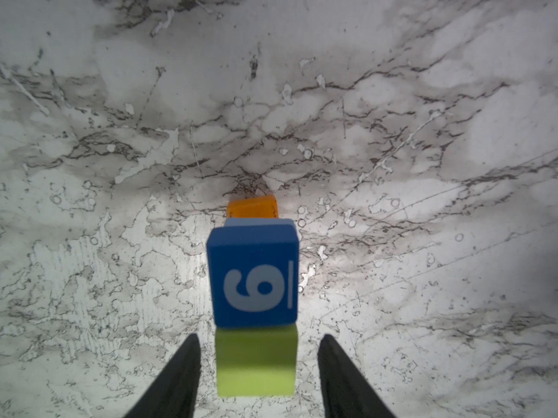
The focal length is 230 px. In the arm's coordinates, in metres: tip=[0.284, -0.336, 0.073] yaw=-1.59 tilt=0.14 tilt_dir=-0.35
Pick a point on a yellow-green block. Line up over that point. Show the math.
Yellow-green block: at (256, 353)
Going straight down, the gripper lands at: (256, 350)
Error right in the picture ≈ 0.000 m
Error up in the picture ≈ 0.005 m
Picture right, in the arm's axes = (cos(yaw), sin(yaw)) = (cos(-1.59), sin(-1.59)) = (-0.019, -1.000)
Picture up, in the arm's axes = (-sin(yaw), cos(yaw)) = (1.000, -0.019)
Move = error right × picture right + error up × picture up = 0.000 × (-0.019, -1.000) + 0.005 × (1.000, -0.019) = (0.005, 0.000) m
New position = tip + move = (0.284, -0.336) + (0.005, 0.000) = (0.289, -0.336) m
Distance to move = √(0.005² + 0.000²) = 0.005 m
Lined up before moving (within 0.02 m)? 0.005 < 0.02, so yes
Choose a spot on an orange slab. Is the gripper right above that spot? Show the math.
Orange slab: at (256, 206)
Going straight down, the gripper lands at: (256, 350)
Error right in the picture ≈ 0.003 m
Error up in the picture ≈ 0.039 m
Picture right, in the arm's axes = (cos(yaw), sin(yaw)) = (cos(-1.59), sin(-1.59)) = (-0.019, -1.000)
Picture up, in the arm's axes = (-sin(yaw), cos(yaw)) = (1.000, -0.019)
Move = error right × picture right + error up × picture up = 0.003 × (-0.019, -1.000) + 0.039 × (1.000, -0.019) = (0.039, -0.004) m
New position = tip + move = (0.284, -0.336) + (0.039, -0.004) = (0.323, -0.340) m
Distance to move = √(0.039² + (-0.004)²) = 0.039 m
Lined up (within 0.02 m)? 0.039 ≥ 0.02, so no
